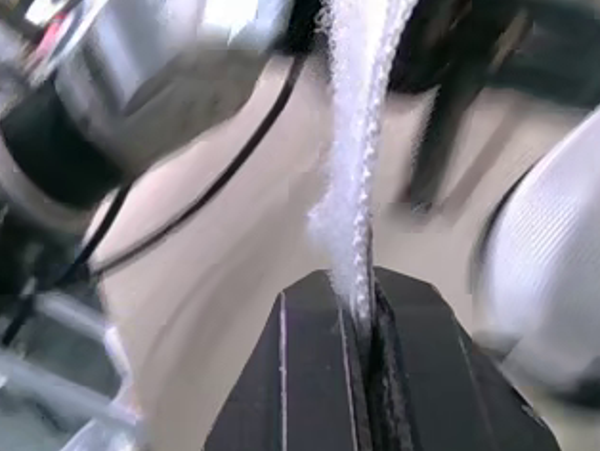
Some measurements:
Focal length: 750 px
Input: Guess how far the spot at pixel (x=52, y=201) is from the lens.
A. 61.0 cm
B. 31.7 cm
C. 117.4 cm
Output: B. 31.7 cm
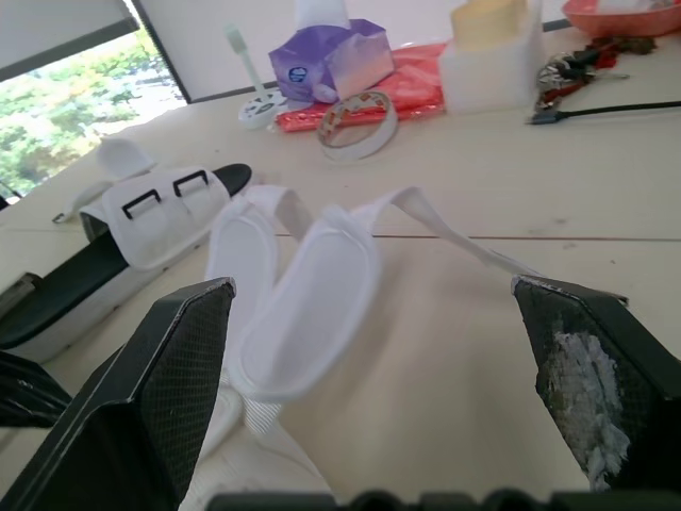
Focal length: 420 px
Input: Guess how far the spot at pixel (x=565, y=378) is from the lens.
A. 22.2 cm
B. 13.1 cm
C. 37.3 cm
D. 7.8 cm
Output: D. 7.8 cm
